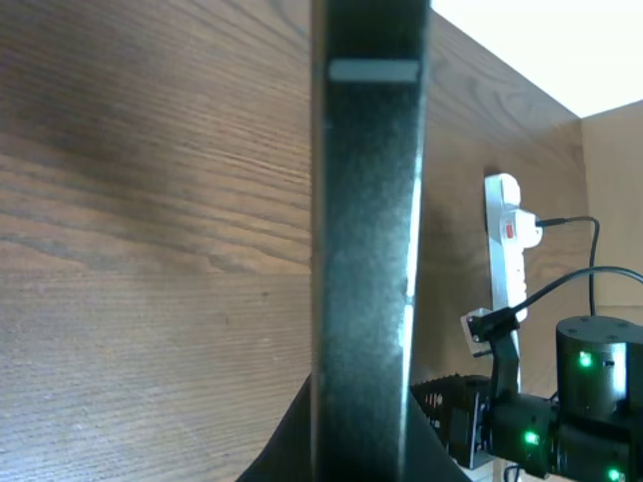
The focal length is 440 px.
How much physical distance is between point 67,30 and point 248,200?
0.16m

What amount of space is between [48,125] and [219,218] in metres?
0.12

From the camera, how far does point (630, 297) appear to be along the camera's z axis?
798 mm

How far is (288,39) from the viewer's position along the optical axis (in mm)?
396

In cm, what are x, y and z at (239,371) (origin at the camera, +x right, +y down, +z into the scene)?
(-6.2, 9.9, 33.5)

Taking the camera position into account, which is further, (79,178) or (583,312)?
(583,312)

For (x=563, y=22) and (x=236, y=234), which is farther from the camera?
(x=563, y=22)

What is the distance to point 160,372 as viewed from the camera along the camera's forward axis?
0.30 meters

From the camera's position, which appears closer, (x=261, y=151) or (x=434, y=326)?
(x=261, y=151)

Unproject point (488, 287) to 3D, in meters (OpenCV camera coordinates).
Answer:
(0.226, 0.063, 0.571)

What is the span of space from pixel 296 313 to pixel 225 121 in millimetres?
167

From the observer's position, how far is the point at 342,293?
54 mm

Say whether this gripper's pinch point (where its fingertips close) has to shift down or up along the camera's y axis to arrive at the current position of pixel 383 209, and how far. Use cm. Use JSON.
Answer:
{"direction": "up", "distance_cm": 3.8}

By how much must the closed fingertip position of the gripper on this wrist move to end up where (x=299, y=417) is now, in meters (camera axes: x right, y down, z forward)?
(-0.011, -0.005, -0.023)

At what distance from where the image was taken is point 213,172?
0.34 metres

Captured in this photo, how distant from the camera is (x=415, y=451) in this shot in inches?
2.39

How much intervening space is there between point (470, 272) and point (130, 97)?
42.6 cm

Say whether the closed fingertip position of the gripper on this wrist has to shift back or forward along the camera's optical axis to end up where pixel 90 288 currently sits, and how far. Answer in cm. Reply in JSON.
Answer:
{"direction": "forward", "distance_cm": 18.4}

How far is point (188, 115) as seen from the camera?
1.081ft

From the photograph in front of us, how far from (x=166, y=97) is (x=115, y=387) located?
20.0 centimetres

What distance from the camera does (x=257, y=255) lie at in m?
0.35

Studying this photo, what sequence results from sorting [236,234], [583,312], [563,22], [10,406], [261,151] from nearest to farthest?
1. [10,406]
2. [236,234]
3. [261,151]
4. [563,22]
5. [583,312]

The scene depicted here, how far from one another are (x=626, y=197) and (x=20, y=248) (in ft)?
3.13

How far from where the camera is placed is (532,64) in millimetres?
688

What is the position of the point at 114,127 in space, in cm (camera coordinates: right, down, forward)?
(-13.5, -7.4, 29.7)

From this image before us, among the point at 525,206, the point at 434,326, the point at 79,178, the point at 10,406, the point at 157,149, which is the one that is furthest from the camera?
the point at 525,206

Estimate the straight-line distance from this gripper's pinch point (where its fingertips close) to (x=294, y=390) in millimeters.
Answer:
284
